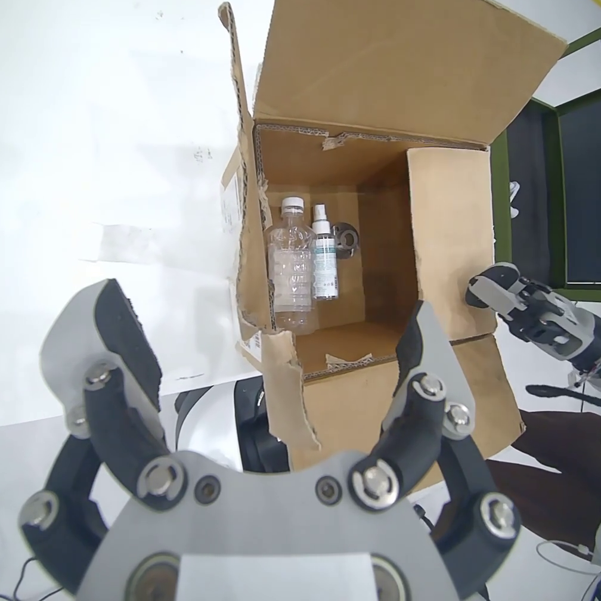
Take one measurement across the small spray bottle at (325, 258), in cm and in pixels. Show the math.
Physical span ~ 13.8 cm
Endpoints: (324, 204), (326, 300)
Span in pixels = sqrt((326 - 324)**2 + (300 - 204)**2) = 96 px
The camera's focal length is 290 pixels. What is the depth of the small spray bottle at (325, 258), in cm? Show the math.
Depth = focal length * physical span / span in pixels = 290 * 13.8 / 96 = 41.7 cm
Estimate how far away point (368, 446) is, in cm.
27.0
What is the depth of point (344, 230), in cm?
44.1
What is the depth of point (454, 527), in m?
0.06
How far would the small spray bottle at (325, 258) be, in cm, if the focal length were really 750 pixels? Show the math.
Depth = focal length * physical span / span in pixels = 750 * 13.8 / 96 = 107.8 cm
